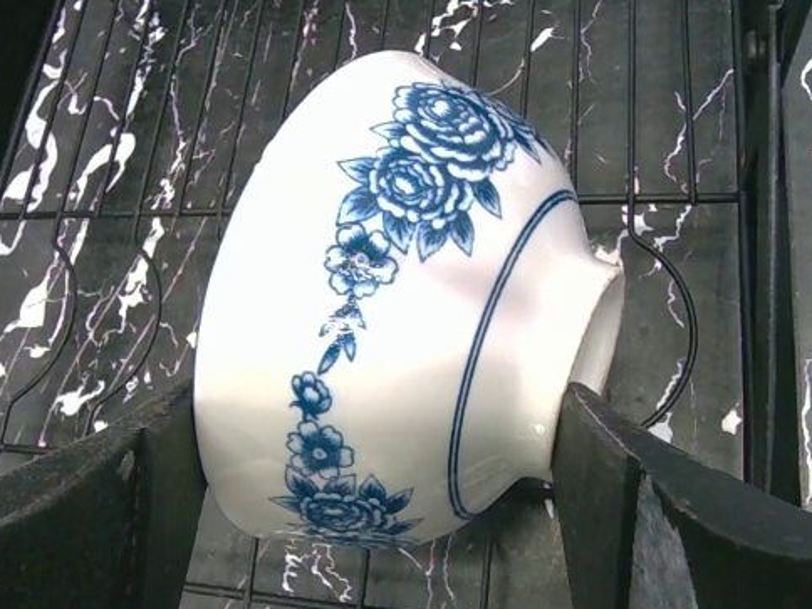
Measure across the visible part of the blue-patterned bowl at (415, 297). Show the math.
Real size ≈ 6.7 cm
Edges: (226, 234), (554, 419)
Apparent size = √((554 - 226)² + (419 - 234)²) = 377 px
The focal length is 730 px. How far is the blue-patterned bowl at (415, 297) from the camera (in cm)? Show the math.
Distance from the camera = focal length × real size / apparent size = 730 × 6.7 / 377 = 13.0 cm
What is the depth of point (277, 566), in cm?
24.0
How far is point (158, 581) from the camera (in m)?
0.115
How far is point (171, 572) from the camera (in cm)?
12.2
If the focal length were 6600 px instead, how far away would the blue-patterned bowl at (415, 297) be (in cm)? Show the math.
Distance from the camera = focal length × real size / apparent size = 6600 × 6.7 / 377 = 117.3 cm
